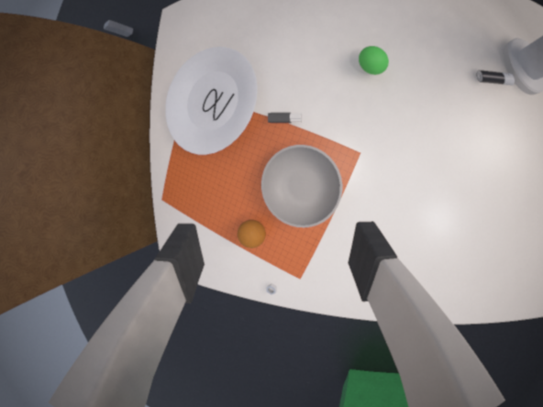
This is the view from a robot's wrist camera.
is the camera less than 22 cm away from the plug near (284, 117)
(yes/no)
no
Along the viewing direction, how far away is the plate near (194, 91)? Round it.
35 cm
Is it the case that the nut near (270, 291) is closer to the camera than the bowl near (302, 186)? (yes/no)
no
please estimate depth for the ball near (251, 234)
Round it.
32 cm
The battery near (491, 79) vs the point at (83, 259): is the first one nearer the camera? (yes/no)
yes
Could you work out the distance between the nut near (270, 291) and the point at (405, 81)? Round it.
38 cm
